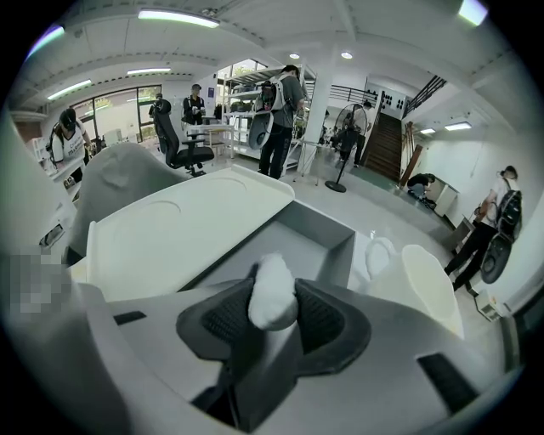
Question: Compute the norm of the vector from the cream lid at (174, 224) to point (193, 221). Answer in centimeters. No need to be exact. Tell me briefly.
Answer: About 2 centimeters.

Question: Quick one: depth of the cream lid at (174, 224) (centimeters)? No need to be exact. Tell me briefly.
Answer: 12 centimeters from the camera.

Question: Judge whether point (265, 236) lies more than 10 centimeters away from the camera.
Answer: Yes.

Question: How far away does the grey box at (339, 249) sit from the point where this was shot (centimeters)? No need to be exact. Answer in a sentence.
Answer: The depth is 18 centimeters.

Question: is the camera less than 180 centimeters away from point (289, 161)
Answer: No.

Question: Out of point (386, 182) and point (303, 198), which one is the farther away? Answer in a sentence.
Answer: Point (386, 182) is deeper.

